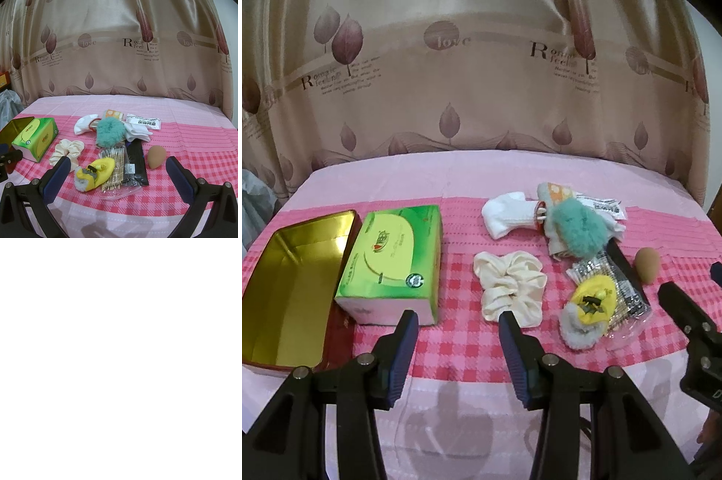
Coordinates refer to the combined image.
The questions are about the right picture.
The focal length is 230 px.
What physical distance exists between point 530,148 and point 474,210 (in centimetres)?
28.8

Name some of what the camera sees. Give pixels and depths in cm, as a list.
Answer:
- yellow plush slipper [594, 309]: 20.3 cm

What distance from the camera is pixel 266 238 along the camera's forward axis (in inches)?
12.69

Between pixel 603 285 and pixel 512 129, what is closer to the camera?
pixel 603 285

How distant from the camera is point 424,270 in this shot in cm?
20.0

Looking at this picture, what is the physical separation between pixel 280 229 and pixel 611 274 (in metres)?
0.502

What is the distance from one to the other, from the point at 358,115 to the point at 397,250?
485mm

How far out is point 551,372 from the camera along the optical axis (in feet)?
0.227

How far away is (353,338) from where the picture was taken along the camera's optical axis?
0.204 metres

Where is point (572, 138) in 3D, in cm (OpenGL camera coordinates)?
(23.3, 25.8, -50.2)

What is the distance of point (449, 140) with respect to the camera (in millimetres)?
530

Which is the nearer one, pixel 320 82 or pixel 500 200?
pixel 500 200

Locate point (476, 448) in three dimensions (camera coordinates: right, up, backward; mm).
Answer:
(2, -179, -134)

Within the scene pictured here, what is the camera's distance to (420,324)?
0.214m

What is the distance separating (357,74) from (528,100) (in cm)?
41.5

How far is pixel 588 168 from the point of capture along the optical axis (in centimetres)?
49.3

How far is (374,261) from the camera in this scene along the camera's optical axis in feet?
0.661

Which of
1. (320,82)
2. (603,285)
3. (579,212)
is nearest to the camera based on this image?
(603,285)
